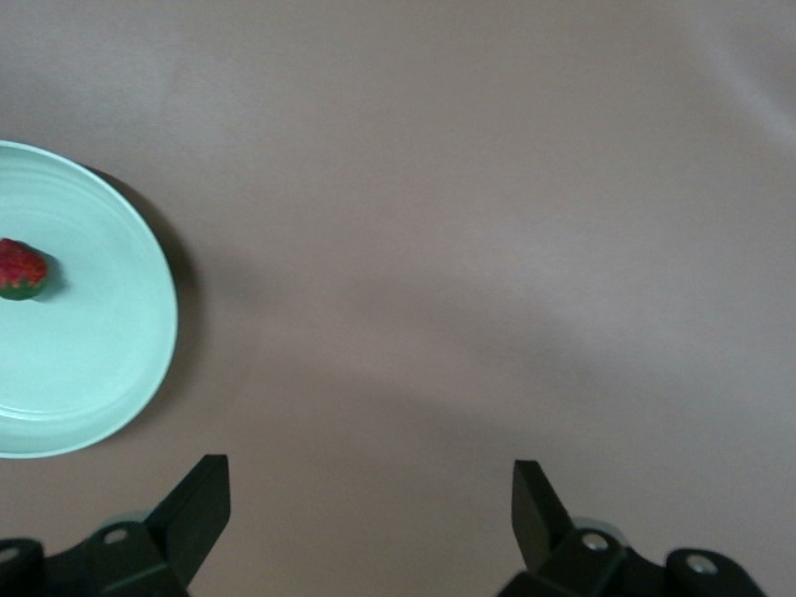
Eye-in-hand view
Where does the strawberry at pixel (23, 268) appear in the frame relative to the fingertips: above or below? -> Above.
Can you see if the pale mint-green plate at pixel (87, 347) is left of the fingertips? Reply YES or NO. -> YES.
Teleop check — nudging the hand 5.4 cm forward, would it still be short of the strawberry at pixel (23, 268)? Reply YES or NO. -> YES.
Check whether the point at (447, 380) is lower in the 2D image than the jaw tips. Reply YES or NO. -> NO.
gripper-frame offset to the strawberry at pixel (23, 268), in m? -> 0.220 m left; 0.073 m up; 0.132 m forward.
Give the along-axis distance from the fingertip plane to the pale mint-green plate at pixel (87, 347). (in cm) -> Approximately 15.7 cm.
